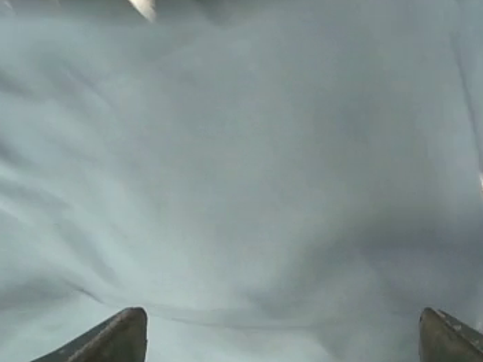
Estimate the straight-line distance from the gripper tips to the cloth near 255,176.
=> Roughly 14.2 cm.
